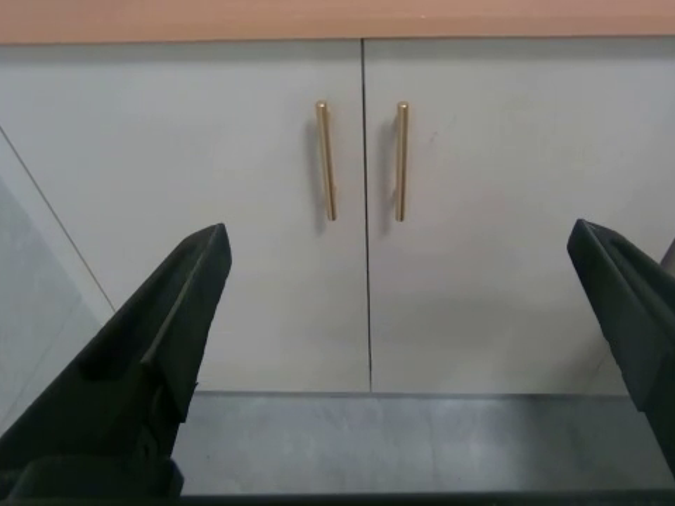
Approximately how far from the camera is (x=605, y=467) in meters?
0.871

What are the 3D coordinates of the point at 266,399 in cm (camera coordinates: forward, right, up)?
(102.1, -15.4, -32.1)

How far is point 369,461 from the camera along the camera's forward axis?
3.008 ft

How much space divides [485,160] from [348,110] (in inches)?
6.52

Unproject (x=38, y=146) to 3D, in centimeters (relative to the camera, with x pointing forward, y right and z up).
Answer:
(53.1, -32.7, 11.6)

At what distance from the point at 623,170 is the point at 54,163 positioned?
0.650 m

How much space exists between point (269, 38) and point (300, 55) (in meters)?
0.032

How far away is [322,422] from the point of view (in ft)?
3.208

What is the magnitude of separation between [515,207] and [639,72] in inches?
7.48

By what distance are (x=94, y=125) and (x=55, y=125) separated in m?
0.042

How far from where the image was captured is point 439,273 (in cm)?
65.1

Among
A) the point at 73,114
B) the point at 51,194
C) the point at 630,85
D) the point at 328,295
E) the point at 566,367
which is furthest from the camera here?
the point at 566,367

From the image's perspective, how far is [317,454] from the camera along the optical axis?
932 mm

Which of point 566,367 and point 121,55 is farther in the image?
point 566,367

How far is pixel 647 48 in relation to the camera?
1.349 ft

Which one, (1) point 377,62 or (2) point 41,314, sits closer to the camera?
(1) point 377,62

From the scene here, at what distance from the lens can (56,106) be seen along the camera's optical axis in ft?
1.623

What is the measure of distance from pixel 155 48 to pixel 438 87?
0.271m

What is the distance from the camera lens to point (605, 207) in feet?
1.813

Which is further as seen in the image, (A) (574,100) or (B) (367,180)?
(B) (367,180)

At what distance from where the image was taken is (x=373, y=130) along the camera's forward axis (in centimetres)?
49.4

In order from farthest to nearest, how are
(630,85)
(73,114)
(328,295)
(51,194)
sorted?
(328,295), (51,194), (73,114), (630,85)

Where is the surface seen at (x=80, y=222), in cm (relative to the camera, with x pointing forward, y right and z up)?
(60.8, -32.3, 3.8)
